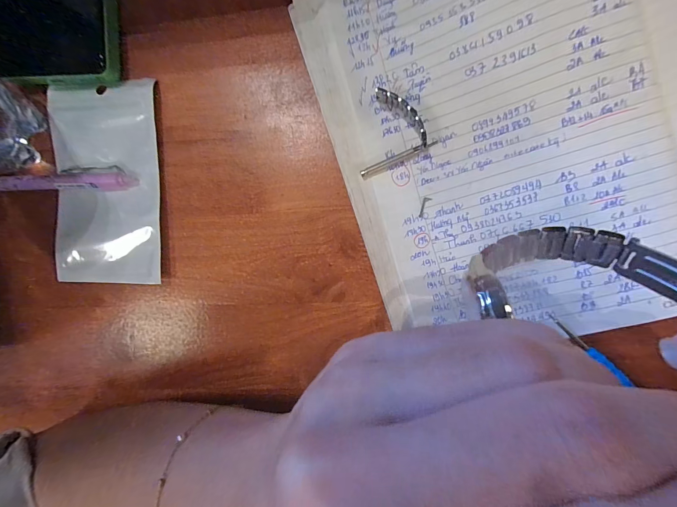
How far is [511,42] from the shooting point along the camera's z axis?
168 millimetres

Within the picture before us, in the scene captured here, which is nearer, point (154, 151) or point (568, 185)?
point (568, 185)

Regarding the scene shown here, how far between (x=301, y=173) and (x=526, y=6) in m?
0.150

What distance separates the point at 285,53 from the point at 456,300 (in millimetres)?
188

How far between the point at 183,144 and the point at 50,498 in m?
0.206

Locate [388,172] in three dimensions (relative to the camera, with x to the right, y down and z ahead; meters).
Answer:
(0.031, -0.050, 0.194)

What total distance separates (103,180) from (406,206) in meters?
0.204

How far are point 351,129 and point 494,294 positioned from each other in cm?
13.3

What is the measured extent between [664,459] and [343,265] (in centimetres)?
16.8

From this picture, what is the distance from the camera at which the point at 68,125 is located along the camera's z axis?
21.9 centimetres

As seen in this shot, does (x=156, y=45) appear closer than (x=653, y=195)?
No

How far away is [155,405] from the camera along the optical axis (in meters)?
0.231

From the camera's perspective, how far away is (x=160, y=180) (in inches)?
8.42

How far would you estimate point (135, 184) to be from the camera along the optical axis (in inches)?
8.45

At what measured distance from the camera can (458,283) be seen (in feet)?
0.627

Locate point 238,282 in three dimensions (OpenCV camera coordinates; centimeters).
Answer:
(-6.9, 2.0, 21.8)

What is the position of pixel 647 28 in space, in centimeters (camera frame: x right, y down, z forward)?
(16.6, -12.0, 16.9)

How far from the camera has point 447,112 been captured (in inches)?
7.23

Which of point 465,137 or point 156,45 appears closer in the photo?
point 465,137

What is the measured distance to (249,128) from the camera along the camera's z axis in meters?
0.209

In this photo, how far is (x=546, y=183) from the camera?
0.581 ft
